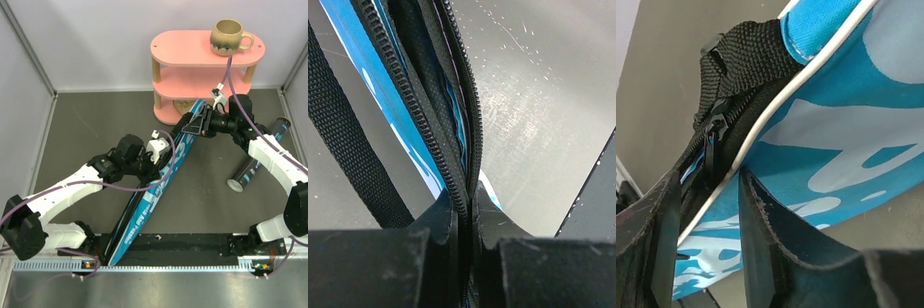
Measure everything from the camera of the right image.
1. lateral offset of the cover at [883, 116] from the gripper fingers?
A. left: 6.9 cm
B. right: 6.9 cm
B
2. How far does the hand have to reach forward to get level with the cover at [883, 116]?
1.4 cm
